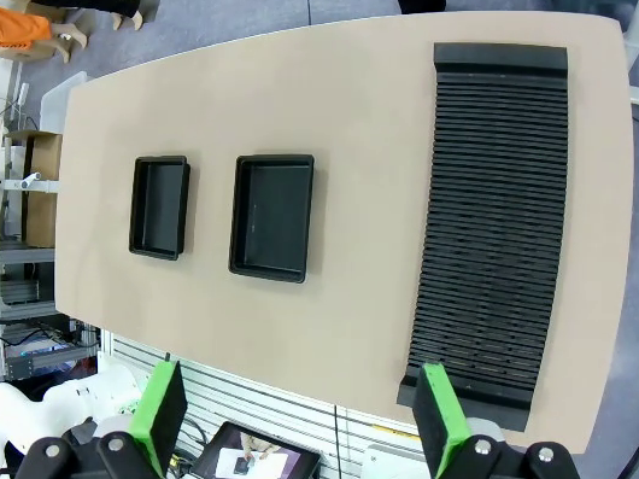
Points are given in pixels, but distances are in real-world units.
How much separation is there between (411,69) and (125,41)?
2182 millimetres

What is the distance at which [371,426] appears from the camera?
75.1cm

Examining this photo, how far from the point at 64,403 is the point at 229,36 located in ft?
5.363

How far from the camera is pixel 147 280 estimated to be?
0.817 metres

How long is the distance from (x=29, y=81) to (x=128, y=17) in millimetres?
1322

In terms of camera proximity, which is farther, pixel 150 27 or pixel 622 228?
pixel 150 27

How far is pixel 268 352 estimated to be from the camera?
0.690 m

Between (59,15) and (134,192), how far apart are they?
8.888 ft

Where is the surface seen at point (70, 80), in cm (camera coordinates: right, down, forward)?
(-145.3, -96.0, 213.8)

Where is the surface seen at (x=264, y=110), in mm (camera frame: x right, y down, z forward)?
(-89, -214, 690)

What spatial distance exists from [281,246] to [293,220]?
46 millimetres

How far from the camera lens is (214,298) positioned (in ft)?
2.430

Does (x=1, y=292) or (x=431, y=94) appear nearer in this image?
(x=431, y=94)

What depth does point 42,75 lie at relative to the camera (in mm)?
2621

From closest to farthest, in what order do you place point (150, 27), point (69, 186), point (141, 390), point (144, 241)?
1. point (144, 241)
2. point (69, 186)
3. point (141, 390)
4. point (150, 27)

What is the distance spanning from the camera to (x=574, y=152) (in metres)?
0.481

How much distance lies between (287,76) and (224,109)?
133mm

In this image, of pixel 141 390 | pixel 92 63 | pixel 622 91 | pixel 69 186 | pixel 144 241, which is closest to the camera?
pixel 622 91

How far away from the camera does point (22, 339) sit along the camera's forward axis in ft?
6.455

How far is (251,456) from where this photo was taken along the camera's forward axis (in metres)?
0.810

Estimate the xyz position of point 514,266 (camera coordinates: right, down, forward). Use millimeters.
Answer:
(244, 31, 503)

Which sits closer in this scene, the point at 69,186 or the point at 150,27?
the point at 69,186

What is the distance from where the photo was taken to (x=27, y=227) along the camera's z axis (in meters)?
1.990
